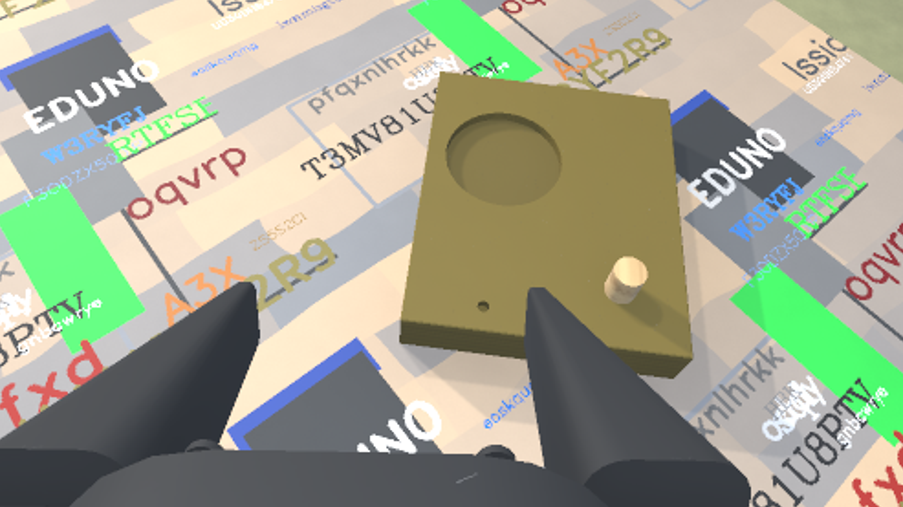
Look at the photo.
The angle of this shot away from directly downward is 30°.
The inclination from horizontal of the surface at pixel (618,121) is 0°.
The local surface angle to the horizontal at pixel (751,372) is 0°.
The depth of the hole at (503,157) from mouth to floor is 0.2 in.
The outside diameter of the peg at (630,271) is 0.5 in.
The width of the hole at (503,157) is 2.1 in.
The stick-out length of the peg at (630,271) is 0.6 in.
